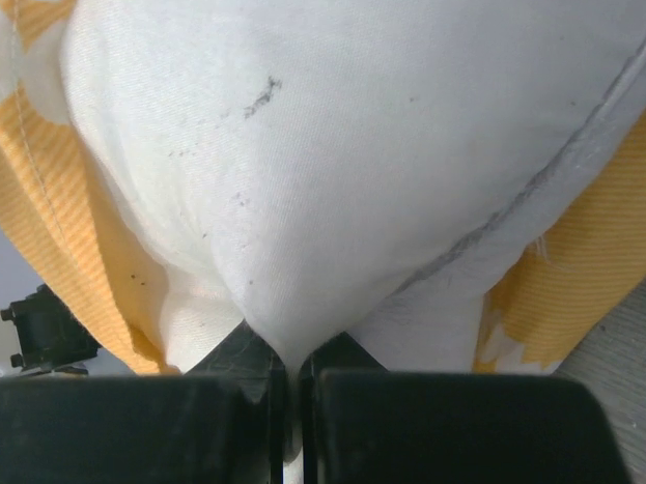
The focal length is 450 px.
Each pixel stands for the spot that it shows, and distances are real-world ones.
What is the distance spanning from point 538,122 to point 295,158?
0.060 metres

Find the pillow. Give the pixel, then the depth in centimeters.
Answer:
(316, 146), 9.9 centimeters

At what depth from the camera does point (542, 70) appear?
4.18 inches

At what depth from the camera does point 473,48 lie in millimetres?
103

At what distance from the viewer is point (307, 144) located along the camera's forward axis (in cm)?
9.8

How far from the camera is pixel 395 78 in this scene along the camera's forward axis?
0.100m

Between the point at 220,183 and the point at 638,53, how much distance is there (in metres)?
0.107

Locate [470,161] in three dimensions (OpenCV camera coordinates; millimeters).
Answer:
(34, -19, 106)

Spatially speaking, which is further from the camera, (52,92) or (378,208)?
(52,92)

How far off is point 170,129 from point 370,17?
2.17 inches

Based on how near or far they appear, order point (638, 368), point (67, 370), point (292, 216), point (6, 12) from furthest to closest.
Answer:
point (67, 370)
point (638, 368)
point (6, 12)
point (292, 216)

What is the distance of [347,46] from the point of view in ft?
0.330

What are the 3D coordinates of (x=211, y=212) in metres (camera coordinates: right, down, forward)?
(-0.027, -0.007, 0.106)

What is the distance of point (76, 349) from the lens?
1.521ft

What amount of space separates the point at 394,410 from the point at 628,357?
0.199 meters

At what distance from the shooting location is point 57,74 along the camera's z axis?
0.442 ft

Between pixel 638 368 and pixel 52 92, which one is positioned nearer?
pixel 52 92

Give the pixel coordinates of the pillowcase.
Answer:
[41,198]

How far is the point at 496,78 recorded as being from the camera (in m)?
0.104
